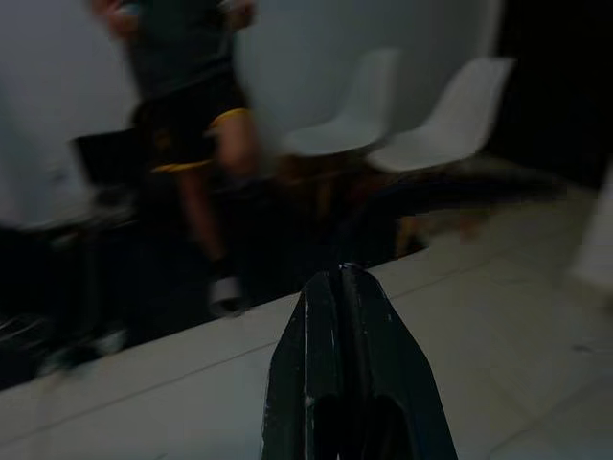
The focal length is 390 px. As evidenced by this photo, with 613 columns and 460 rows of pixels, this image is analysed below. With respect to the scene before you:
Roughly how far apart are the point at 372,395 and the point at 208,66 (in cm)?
111.5

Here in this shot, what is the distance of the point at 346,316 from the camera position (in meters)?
0.081

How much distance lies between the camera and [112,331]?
44.13 inches

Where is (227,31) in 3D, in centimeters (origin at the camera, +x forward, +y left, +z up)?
(104.3, 21.2, 51.6)

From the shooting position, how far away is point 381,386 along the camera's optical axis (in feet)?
0.215

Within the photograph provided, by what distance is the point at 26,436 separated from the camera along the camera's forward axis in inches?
36.38

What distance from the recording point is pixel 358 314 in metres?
0.079

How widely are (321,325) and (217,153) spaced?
110.3cm

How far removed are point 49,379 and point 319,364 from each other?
127.2cm

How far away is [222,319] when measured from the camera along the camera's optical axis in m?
1.236

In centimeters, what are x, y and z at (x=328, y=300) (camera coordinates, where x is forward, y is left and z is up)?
(8.4, -0.5, -1.6)

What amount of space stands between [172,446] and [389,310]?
3.254ft

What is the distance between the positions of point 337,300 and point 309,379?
0.024 metres

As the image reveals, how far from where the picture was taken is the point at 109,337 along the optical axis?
1103 millimetres

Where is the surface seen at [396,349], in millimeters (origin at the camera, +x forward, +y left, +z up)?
(72, -17, -23)

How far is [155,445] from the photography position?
35.03 inches

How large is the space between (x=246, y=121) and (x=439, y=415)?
1.006 meters

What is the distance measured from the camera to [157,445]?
0.889 meters
